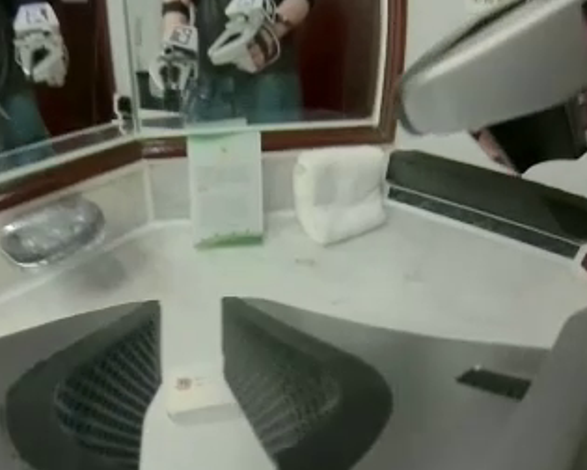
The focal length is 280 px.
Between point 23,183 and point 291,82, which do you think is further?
point 291,82

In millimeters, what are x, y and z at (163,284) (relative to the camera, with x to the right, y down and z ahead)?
(-143, 62, 302)

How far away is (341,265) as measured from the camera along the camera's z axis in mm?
373

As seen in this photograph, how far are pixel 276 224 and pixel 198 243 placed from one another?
121mm

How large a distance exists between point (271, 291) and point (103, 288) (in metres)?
0.19

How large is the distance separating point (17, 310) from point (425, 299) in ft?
1.48

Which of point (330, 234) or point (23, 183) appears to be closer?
point (23, 183)

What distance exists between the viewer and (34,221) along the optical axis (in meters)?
0.21

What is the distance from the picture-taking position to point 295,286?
0.34 metres

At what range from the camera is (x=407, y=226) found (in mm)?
450

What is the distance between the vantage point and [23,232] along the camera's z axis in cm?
19.3

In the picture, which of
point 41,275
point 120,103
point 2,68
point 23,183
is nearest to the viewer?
point 23,183

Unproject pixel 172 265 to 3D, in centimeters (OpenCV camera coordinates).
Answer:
(-14.4, 4.3, 32.7)

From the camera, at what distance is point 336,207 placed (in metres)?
0.41

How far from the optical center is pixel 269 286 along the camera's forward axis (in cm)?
33.1

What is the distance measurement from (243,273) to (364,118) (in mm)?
284

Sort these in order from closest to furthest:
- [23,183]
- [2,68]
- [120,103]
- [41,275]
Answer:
[23,183] < [41,275] < [2,68] < [120,103]

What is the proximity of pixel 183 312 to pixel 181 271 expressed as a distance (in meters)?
0.06

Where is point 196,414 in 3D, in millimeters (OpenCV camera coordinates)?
(-65, 147, 208)

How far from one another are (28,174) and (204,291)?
23.3cm

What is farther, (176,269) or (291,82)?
(291,82)

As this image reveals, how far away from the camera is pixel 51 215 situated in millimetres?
219

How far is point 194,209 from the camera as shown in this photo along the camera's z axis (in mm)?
336
